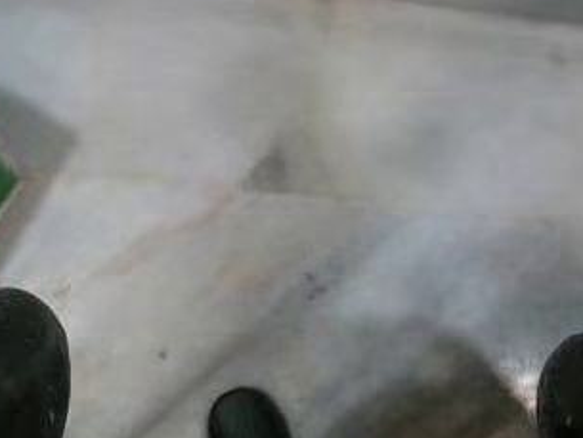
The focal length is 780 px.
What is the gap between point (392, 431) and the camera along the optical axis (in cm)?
64.1

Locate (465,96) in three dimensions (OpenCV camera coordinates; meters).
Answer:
(0.145, -0.100, 0.672)

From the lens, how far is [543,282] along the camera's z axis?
663mm

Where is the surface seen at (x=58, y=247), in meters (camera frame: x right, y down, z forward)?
(-0.193, 0.025, 0.634)

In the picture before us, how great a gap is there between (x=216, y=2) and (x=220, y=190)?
0.154 m

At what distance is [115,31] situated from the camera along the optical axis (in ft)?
2.136

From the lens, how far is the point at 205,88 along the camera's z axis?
0.656m

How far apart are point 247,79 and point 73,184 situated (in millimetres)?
168

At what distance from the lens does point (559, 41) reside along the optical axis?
2.233 feet

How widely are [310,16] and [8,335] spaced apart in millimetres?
610

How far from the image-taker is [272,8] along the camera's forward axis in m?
0.665

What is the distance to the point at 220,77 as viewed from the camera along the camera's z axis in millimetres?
658

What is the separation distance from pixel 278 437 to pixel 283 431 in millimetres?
11

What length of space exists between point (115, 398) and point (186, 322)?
0.284ft

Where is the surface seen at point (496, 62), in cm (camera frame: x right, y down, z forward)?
(17.1, -12.9, 67.6)

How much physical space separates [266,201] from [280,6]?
0.162 metres

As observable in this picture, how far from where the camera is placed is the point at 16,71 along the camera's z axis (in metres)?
0.639

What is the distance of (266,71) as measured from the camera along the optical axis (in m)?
0.661
